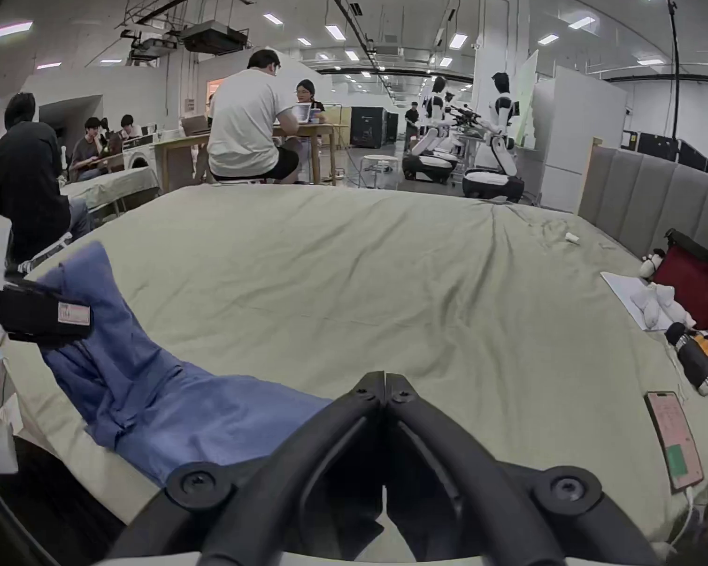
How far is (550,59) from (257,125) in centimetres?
798.3

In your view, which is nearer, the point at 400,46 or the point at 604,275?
the point at 604,275

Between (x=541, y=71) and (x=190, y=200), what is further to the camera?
(x=541, y=71)

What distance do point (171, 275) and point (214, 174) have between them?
3.912 feet

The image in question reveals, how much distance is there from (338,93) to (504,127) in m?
6.325

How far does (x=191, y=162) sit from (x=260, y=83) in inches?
72.86

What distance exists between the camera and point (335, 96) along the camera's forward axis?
664.7 cm

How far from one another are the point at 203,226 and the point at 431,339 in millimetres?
697

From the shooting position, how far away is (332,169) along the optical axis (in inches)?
94.03

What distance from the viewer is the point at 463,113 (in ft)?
7.157

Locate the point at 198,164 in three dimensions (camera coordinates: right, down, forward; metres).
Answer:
(-1.756, -1.235, 2.456)

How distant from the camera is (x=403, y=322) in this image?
37.4 centimetres

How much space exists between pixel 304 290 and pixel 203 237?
1.281 ft

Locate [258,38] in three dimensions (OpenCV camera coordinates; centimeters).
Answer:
(-286.4, -636.0, 483.4)

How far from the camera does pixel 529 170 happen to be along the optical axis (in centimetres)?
271.8

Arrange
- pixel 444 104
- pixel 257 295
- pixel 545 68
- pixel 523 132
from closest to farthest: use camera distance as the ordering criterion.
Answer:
pixel 257 295 → pixel 523 132 → pixel 444 104 → pixel 545 68

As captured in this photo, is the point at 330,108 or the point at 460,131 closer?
the point at 460,131

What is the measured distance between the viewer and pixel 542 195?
2437mm

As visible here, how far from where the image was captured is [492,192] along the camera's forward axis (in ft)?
8.194

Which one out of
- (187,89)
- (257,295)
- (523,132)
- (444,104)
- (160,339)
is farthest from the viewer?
(187,89)

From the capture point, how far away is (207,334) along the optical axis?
13.62 inches

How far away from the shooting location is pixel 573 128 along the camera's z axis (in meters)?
1.897

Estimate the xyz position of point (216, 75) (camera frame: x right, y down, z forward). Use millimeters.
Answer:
(-4006, -5440, 5227)
